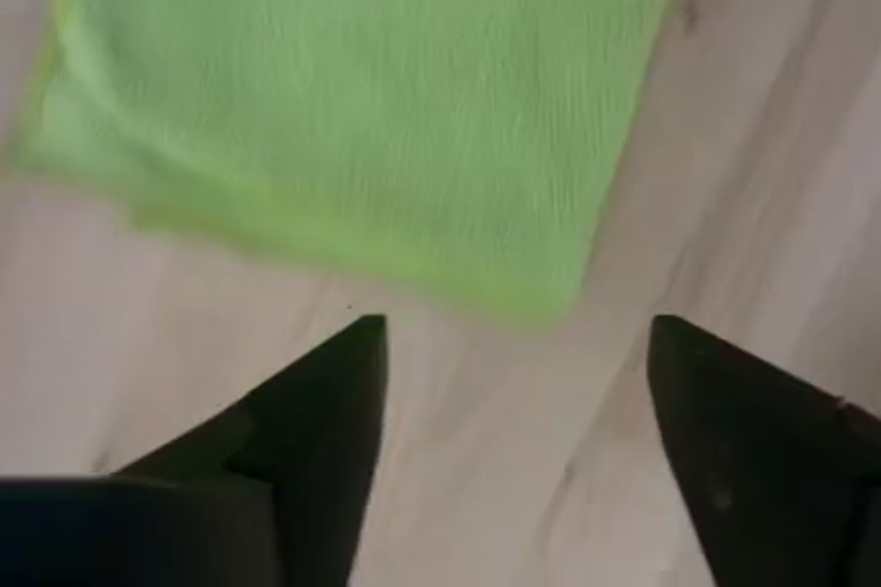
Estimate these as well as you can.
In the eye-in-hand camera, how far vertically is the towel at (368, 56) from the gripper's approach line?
Looks like 36 mm up.

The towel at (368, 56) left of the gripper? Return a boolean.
True

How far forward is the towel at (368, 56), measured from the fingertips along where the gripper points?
Looks like 99 mm.

